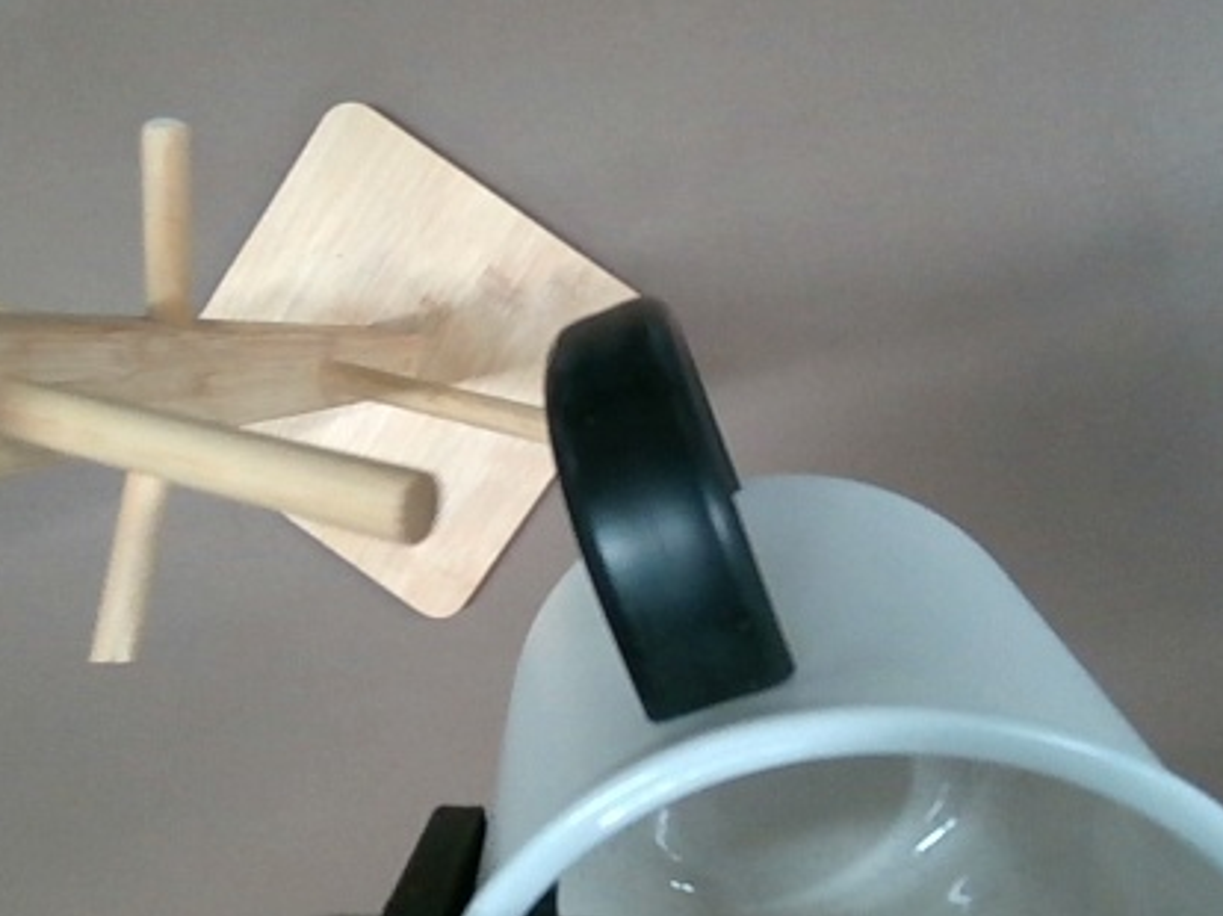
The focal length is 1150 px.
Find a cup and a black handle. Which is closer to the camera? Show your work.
Cup: pixel (932, 822), depth ~ 19.9 cm
Black handle: pixel (648, 480), depth ~ 11.4 cm
Depths: 11.4 < 19.9
Closer: black handle
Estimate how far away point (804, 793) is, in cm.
20.1
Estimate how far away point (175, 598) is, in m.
0.51
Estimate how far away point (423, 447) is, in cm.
47.8
